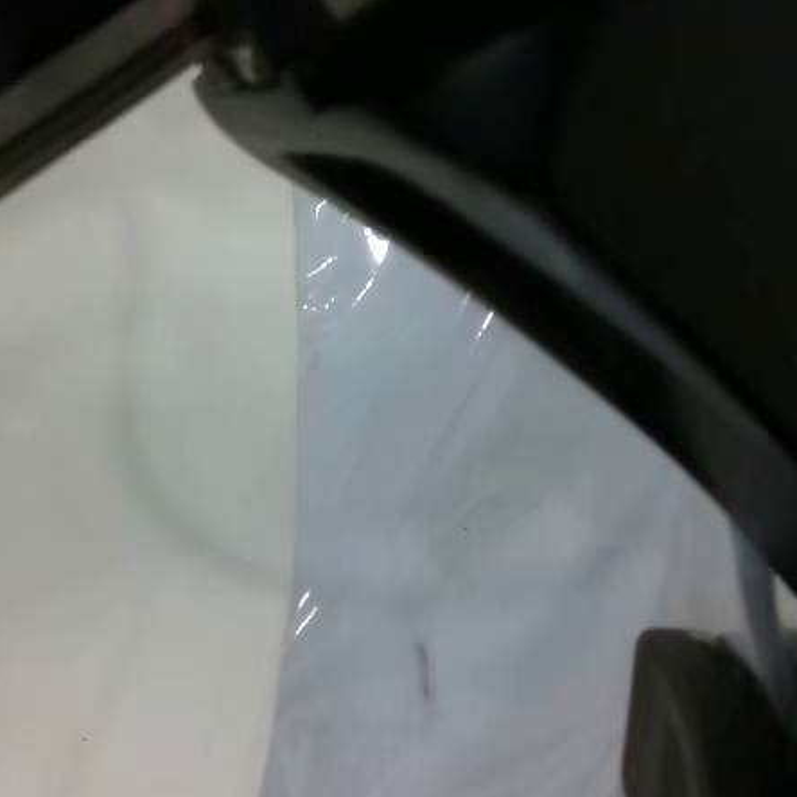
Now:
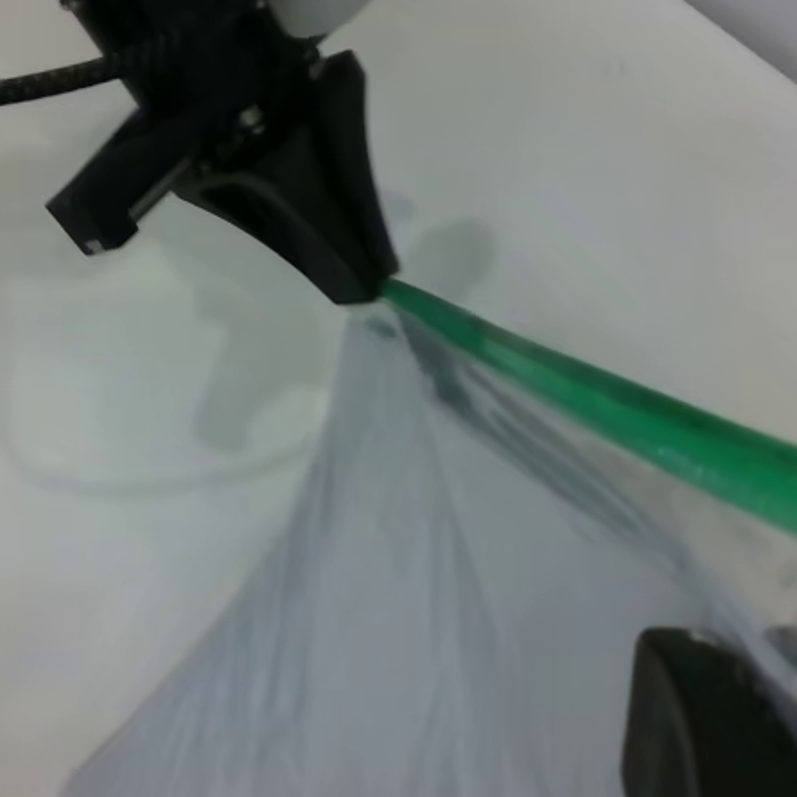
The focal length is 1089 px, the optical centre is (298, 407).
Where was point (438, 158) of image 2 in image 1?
out of view
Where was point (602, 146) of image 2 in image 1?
out of view
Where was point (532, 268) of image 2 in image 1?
out of view
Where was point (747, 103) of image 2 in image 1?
out of view
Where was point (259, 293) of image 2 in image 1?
out of view
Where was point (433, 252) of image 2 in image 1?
out of view
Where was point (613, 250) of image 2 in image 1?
out of view
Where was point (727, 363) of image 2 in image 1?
out of view
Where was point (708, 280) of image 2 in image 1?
out of view
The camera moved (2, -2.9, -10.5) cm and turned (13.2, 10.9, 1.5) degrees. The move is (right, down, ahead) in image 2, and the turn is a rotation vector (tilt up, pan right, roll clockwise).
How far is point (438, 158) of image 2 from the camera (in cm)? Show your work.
Match in image 1: out of view, so can't triangulate
Depth by eye ≈ 51.4 cm
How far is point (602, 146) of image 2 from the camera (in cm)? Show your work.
Match in image 1: out of view, so can't triangulate
Depth by eye ≈ 50.7 cm
